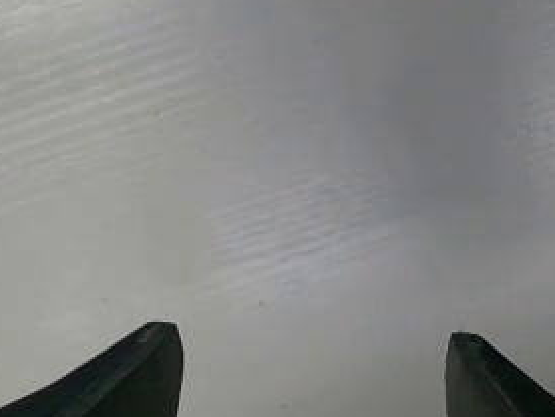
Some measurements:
The picture puts the white counter at pixel x=97, y=69 at a depth of 245 millimetres.
Looking through the camera, the point at x=469, y=303 is about 279 millimetres away.
The depth at the point at x=230, y=99 is 249 millimetres.
